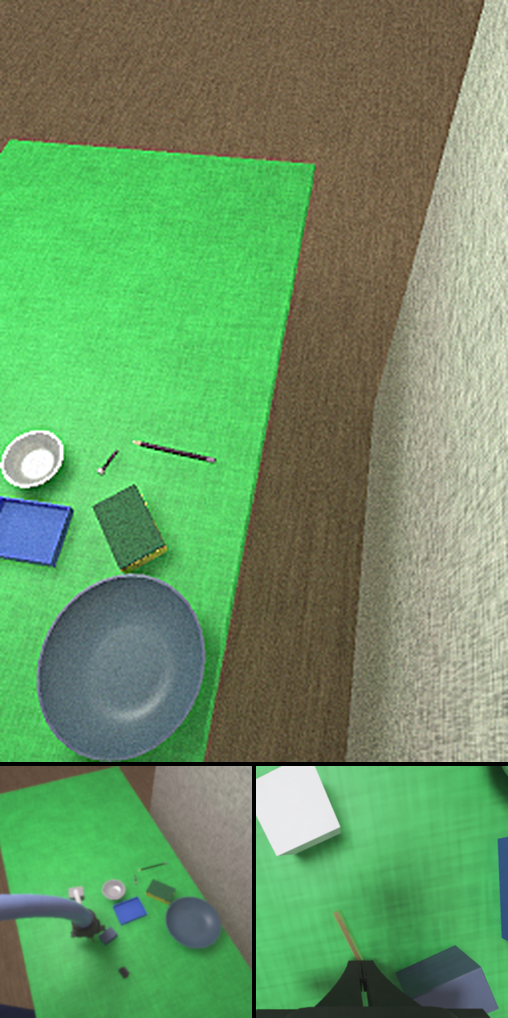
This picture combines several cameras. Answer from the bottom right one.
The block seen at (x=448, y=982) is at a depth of 129 millimetres.
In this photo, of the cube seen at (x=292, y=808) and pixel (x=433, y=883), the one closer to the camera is the cube seen at (x=292, y=808).
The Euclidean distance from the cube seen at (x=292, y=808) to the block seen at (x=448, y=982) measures 134 millimetres.
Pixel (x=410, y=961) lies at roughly 154 millimetres from the camera.
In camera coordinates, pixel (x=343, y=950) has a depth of 142 millimetres.
